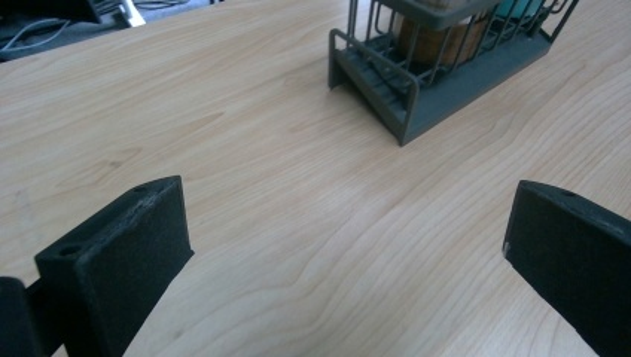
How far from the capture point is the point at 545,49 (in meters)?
0.333

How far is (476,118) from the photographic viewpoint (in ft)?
0.926

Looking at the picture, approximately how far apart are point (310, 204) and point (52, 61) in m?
0.315

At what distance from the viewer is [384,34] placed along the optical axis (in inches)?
11.39

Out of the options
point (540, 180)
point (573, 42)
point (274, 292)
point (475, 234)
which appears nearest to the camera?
point (274, 292)

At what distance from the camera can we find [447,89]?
0.905 feet

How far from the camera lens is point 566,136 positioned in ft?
0.892

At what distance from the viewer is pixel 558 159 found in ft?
0.835

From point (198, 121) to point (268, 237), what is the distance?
0.129 metres

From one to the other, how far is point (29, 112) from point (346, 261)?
301 millimetres

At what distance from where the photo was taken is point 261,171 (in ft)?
0.798

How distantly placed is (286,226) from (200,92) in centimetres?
16.5

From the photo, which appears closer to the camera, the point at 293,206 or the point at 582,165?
the point at 293,206

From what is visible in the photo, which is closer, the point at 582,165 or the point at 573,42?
the point at 582,165

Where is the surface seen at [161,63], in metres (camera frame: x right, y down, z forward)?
(-0.157, -0.118, 0.327)

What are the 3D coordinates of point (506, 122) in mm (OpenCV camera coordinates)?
(166, -49, 280)

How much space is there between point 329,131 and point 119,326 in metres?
0.224

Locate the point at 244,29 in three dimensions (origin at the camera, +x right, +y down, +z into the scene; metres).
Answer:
(-0.082, -0.173, 0.371)

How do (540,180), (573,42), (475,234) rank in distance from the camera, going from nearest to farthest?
1. (475,234)
2. (540,180)
3. (573,42)

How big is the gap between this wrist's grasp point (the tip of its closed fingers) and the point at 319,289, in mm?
97

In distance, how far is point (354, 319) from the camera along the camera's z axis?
0.181m

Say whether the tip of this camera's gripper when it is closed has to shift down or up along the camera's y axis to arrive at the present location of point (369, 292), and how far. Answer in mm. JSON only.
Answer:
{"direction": "down", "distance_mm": 59}

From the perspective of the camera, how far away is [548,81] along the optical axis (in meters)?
0.319

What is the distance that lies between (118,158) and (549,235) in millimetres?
273

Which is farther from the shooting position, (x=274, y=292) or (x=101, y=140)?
(x=101, y=140)

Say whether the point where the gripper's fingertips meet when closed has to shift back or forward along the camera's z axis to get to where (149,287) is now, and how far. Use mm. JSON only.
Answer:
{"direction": "back", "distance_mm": 41}

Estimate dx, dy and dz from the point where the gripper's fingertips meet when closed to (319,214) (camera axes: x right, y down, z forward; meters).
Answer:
(-0.007, 0.017, 0.108)
